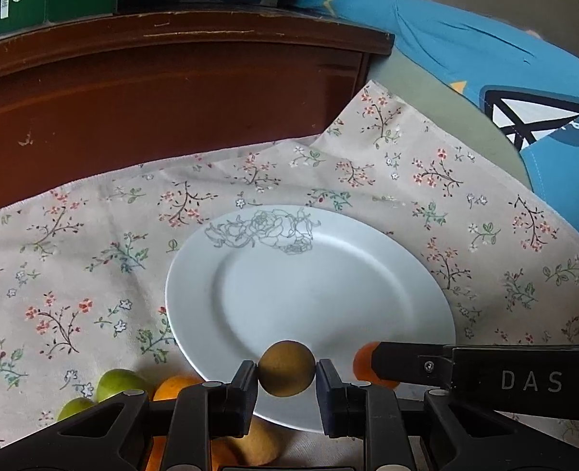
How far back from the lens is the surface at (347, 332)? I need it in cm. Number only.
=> 23.3
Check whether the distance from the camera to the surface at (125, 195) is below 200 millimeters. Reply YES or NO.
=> NO
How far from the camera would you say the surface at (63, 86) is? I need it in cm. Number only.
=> 24.5
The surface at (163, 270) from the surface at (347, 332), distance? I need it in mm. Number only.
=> 142
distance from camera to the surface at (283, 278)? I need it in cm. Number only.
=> 26.4
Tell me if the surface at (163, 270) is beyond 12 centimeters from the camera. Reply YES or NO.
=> YES
